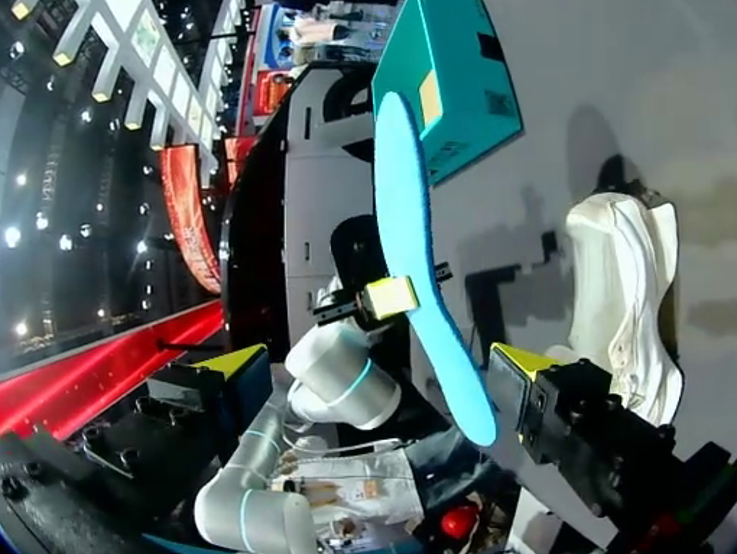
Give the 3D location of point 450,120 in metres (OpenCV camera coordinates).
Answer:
(0.112, -0.211, 0.369)

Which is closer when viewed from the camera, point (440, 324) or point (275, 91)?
point (440, 324)

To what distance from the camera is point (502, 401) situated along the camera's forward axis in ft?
0.329

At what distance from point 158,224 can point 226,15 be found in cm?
627.3

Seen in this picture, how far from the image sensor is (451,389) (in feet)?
0.676

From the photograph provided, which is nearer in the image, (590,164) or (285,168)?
(590,164)

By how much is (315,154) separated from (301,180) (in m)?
0.275

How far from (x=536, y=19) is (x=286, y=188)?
8.074 feet

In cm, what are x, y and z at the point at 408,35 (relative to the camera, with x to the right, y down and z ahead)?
(8.2, -50.2, 49.3)

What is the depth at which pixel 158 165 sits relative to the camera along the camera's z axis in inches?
224.19

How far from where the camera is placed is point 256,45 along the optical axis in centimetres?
605.1

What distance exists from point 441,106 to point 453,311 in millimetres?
474

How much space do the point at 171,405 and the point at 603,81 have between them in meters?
0.435

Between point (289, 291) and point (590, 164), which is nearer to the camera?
point (590, 164)

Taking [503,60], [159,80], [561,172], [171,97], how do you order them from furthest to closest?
[171,97] > [159,80] > [503,60] > [561,172]

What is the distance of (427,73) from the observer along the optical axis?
64.0 centimetres

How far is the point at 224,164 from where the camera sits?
20.959 ft

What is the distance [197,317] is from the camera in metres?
6.590

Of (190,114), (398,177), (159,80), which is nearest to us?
(398,177)

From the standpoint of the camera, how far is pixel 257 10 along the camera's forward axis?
19.209ft

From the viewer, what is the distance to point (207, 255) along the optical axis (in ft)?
20.781

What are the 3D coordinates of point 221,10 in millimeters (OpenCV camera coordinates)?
(-4350, -7386, 5486)

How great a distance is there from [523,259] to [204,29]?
383.06 inches
